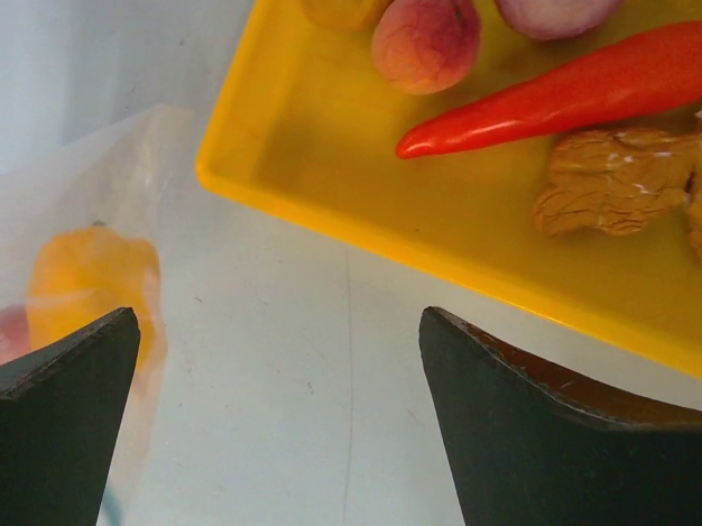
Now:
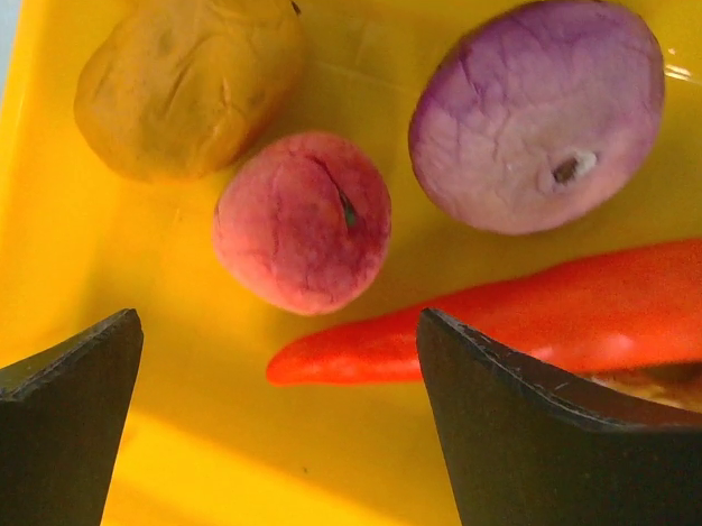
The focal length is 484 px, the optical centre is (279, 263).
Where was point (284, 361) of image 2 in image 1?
[408, 141]
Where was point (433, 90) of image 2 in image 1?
out of view
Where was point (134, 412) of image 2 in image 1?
[298, 200]
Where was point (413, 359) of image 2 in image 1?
[495, 117]
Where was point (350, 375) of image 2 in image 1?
[453, 135]
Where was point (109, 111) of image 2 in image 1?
out of view
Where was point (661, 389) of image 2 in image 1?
[667, 140]
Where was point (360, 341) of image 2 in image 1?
[460, 115]
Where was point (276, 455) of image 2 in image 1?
[397, 224]
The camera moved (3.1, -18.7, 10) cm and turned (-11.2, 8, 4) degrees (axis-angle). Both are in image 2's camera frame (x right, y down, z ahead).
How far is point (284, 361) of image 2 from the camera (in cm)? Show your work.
Same point in image 1: (408, 141)
Lens distortion: small
With the camera's turn undone = (408, 141) rotated by (11.2, -8, -4) degrees = (332, 32)
Shift in y = 32 - 361 = -329 px
Pixels from centre = 32 - 263 = -231 px
Depth = (focal length × move down - pixels from centre × move ahead) / shift = (484 × (-18.7) - (-231) × 10) / (-329) = (-9050.8 - (-2310)) / (-329) = -6740.8 / (-329) = 20.5 cm
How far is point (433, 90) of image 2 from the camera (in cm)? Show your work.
Same point in image 1: out of view, so can't triangulate
Depth ≈ 14.4 cm
